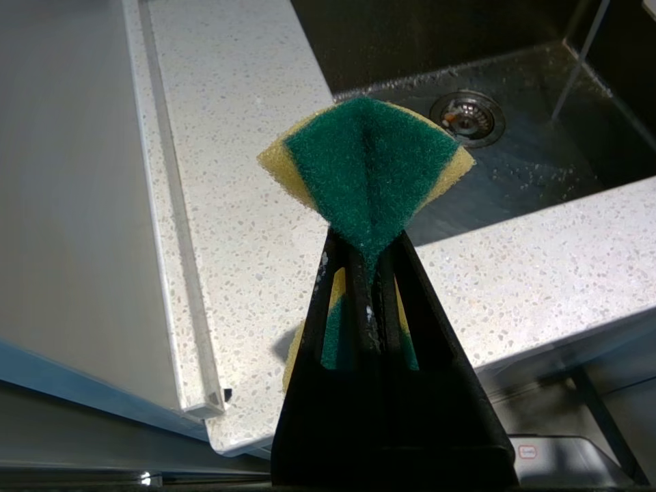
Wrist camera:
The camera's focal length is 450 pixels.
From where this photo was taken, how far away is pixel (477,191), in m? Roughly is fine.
Close to 0.57 m.
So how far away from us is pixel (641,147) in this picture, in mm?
It's about 586 mm away.
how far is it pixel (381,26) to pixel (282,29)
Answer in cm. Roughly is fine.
Roughly 19 cm in a straight line.
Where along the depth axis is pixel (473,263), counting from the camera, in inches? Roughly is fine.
Around 13 in.
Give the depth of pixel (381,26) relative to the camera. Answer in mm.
Estimated at 592 mm.
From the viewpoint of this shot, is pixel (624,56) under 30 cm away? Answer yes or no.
No
